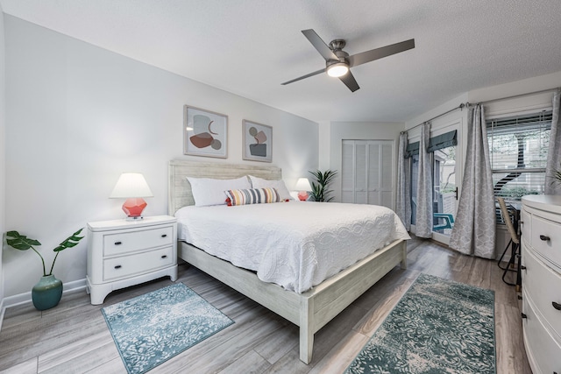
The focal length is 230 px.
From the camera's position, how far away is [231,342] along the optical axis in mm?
1563

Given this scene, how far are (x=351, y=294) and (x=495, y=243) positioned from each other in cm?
290

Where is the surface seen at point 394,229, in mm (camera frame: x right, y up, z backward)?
(1338, -492, -2674)

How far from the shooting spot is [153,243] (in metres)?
2.34

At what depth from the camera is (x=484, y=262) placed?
3.21 m

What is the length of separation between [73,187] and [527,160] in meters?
5.61

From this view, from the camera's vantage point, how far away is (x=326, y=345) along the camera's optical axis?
5.06 ft

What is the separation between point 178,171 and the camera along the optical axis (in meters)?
2.98

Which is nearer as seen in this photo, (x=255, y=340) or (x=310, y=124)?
(x=255, y=340)

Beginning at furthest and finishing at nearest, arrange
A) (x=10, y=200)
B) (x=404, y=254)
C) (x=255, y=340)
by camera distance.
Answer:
(x=404, y=254) → (x=10, y=200) → (x=255, y=340)

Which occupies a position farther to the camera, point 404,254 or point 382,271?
point 404,254

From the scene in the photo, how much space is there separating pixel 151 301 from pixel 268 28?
108 inches

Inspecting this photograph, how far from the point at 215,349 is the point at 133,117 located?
8.43 ft

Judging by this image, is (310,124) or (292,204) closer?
(292,204)

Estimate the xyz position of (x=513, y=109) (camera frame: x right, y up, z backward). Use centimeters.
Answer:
(331, 111, -325)

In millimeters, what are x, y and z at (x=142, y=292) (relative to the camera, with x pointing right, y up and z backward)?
(-1366, -1049, -2262)

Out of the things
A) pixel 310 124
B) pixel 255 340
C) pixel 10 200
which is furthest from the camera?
pixel 310 124

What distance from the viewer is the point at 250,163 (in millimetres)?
3984

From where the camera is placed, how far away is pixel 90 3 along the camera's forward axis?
1.87 meters

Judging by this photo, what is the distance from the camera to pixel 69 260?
2.30 metres

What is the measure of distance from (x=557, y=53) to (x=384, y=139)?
9.56ft

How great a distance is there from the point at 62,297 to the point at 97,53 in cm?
248

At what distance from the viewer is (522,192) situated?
3201mm
